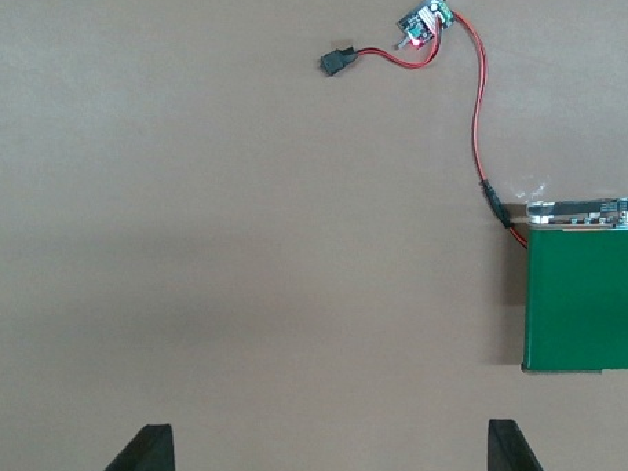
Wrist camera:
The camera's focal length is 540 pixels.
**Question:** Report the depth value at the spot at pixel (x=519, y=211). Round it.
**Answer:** I'd say 58 cm.

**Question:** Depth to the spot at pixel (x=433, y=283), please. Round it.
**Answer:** Estimated at 60 cm.

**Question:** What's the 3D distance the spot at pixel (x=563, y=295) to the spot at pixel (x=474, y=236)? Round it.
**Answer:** Somewhere around 12 cm.

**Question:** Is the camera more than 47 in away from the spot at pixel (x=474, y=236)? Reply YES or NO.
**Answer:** NO.

